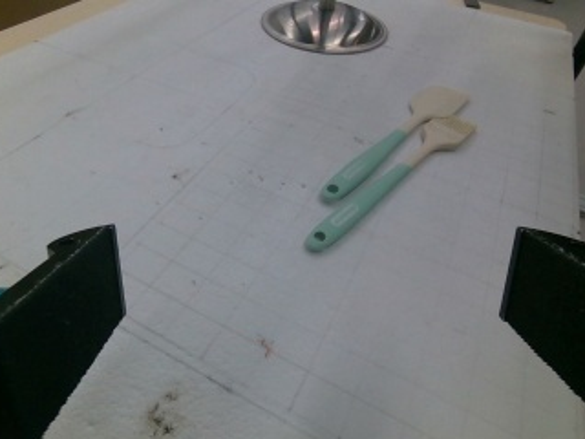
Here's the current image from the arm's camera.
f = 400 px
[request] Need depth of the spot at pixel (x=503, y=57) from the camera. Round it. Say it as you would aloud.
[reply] Forty-six centimetres.
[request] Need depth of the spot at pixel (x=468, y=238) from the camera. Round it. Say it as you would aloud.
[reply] Twenty-six centimetres.
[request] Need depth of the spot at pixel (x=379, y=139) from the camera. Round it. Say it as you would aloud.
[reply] Thirty-two centimetres.
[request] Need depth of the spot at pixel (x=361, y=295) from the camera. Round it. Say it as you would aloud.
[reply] Twenty-two centimetres.
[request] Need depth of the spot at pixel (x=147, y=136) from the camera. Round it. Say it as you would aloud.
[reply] Thirty centimetres.
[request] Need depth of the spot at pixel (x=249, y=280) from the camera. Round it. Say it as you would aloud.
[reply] Twenty-two centimetres.
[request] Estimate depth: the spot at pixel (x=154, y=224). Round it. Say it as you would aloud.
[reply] Twenty-four centimetres.
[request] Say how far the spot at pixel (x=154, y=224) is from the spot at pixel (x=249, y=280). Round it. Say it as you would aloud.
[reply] Seven centimetres.
